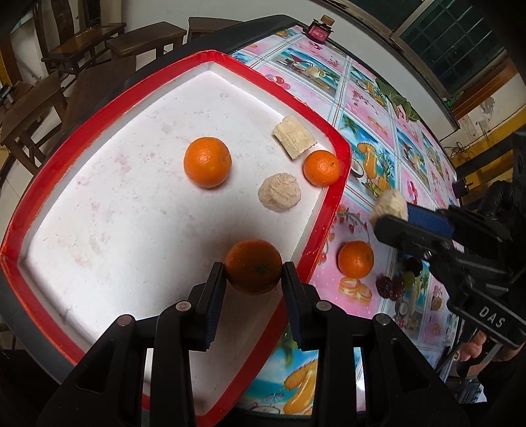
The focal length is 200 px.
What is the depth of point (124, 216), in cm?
12.7
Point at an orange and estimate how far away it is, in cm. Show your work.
Pixel: (207, 162)
Endpoints: (183, 162), (231, 162)
Span in pixels = 231 - 183 = 48 px
True span ≈ 3.3 cm
Depth = focal length × true span / span in pixels = 200 × 3.3 / 48 = 13.8 cm
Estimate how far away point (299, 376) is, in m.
0.135
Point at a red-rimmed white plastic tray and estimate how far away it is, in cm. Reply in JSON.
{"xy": [110, 233], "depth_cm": 12.0}
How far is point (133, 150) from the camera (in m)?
0.143
